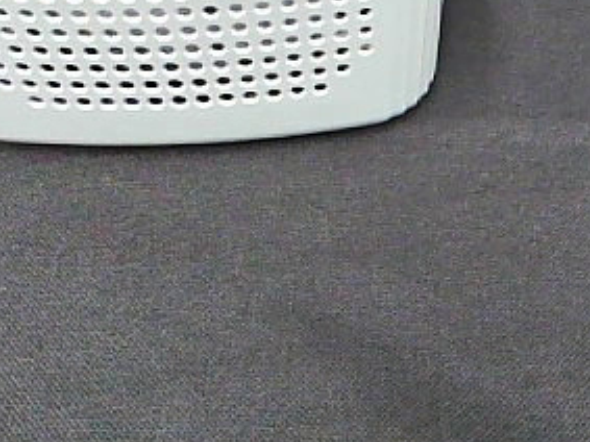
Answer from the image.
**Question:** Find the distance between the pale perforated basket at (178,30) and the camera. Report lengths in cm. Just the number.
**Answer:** 41.4

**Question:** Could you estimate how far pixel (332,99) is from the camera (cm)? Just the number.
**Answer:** 45.3

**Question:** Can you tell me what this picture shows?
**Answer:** It shows part of a pale plastic basket-like object with rows of holes, resting on a dark grey woven fabric surface.

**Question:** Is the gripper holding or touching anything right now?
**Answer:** No gripper is visible in the photo, and nothing is seen being held.

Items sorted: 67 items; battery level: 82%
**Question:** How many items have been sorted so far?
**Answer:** 67 items have been sorted so far.

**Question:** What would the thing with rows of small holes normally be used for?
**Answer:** Holding or storing items

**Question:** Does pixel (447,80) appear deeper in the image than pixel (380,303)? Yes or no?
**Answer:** Yes

